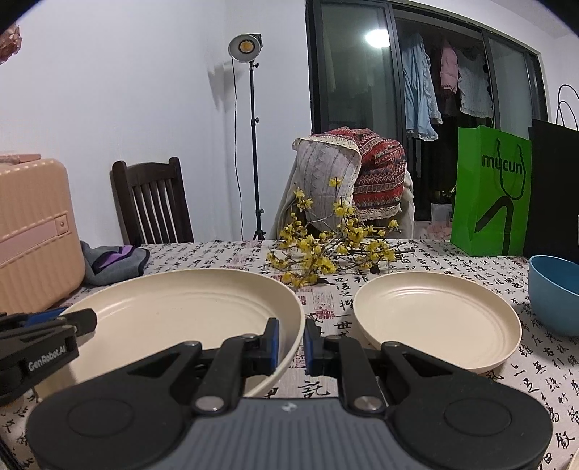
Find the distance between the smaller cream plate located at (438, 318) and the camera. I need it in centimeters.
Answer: Approximately 29.4 centimetres.
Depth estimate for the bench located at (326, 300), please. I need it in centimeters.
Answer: Approximately 35.7 centimetres.
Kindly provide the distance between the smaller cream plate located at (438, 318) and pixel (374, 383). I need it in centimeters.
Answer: Approximately 28.4 centimetres.
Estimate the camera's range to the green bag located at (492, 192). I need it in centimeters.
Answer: Approximately 43.5 centimetres.
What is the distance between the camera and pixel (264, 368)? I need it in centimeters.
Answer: Approximately 9.4 centimetres.
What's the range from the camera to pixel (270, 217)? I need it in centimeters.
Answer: Approximately 188.2 centimetres.
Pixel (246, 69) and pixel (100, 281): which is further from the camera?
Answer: Pixel (246, 69).
